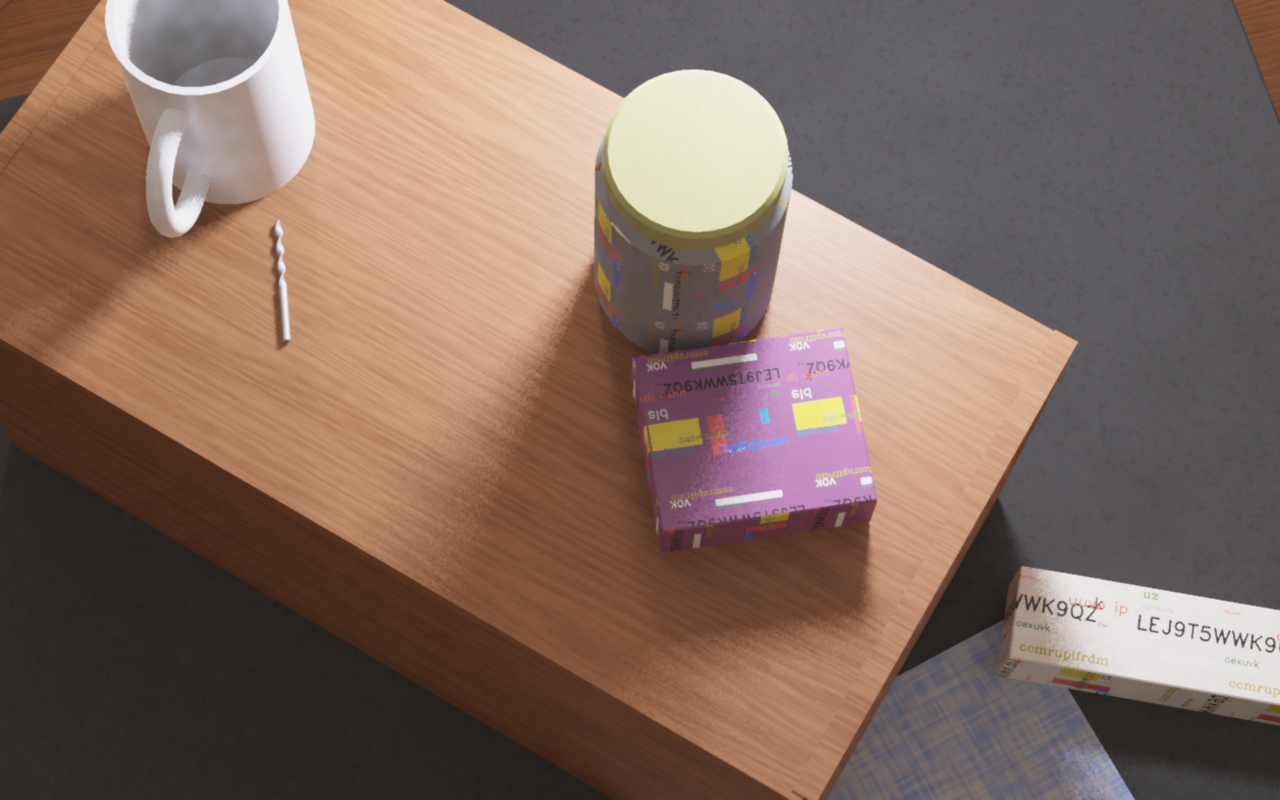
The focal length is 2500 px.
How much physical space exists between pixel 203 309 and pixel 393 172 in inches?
3.89

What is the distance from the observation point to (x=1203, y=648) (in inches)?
46.31

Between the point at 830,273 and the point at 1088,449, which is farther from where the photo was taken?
the point at 1088,449

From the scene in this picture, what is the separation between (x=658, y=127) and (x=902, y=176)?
0.390 m

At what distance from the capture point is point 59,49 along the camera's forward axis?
2312 millimetres

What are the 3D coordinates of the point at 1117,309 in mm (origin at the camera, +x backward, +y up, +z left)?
(-1275, 46, -243)

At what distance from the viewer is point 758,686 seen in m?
0.986

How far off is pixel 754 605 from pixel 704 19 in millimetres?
434

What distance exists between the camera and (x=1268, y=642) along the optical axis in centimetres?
117.8

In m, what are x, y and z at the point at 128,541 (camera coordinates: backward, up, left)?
(-1.224, -0.069, 0.250)

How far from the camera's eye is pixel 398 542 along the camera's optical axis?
39.50 inches

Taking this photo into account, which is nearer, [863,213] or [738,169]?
[738,169]

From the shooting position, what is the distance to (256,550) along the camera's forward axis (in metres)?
1.129

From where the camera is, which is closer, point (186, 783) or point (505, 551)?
point (505, 551)

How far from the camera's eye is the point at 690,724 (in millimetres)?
981

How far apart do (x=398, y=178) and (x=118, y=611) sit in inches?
11.49

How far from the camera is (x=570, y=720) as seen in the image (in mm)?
1075

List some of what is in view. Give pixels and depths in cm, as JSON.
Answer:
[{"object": "box", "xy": [752, 439], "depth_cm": 99.0}]
